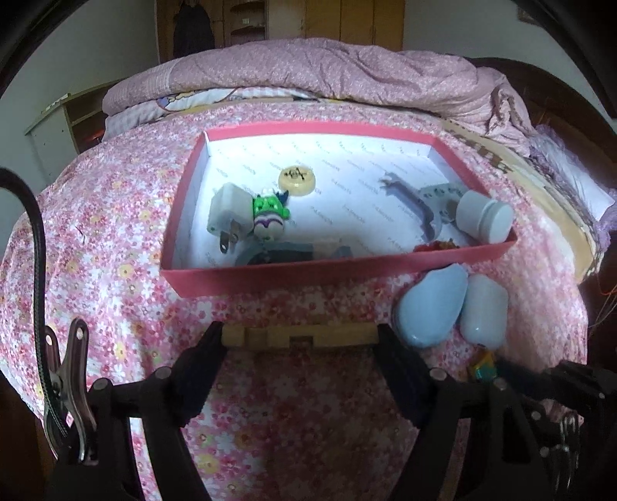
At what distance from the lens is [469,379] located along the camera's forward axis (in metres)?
0.12

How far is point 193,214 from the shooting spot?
171 millimetres

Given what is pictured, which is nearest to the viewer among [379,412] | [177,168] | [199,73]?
[379,412]

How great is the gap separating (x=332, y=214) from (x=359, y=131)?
13.1 centimetres

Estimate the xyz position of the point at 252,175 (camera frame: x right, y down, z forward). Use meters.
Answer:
(-0.043, -0.081, 0.203)

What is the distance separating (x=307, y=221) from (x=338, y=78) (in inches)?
26.05

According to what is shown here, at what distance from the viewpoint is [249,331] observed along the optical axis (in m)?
0.12

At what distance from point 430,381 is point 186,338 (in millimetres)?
129

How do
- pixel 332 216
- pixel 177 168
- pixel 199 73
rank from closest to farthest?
pixel 332 216, pixel 177 168, pixel 199 73

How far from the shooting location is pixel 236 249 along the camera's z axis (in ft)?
0.50

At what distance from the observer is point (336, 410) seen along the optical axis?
4.31 inches

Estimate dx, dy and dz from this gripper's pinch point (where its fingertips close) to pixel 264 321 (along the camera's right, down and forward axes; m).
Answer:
(-0.020, 0.000, 0.005)

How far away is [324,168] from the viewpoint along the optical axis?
0.21 meters

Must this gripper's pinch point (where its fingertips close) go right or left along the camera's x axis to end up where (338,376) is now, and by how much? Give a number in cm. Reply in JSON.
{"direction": "right", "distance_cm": 2.2}

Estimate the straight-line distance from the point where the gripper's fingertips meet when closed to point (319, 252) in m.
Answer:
0.04

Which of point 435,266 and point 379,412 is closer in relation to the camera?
point 379,412

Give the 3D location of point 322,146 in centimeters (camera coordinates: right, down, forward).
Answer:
(2.6, -13.0, 24.0)

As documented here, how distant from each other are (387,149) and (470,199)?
5.03 inches

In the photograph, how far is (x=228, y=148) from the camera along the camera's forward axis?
0.734 ft

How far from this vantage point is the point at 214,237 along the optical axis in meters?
0.16

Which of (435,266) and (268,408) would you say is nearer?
(268,408)

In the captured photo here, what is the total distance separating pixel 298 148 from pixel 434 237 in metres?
0.16

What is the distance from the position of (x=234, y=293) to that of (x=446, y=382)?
0.12 metres

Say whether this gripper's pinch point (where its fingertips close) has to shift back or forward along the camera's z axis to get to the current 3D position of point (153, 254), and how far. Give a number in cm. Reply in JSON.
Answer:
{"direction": "forward", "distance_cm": 2.6}

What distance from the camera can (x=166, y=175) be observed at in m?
0.21

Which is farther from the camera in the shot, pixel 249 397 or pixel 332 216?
pixel 332 216

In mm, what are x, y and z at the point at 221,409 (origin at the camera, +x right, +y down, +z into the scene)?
(-42, 80, 105)
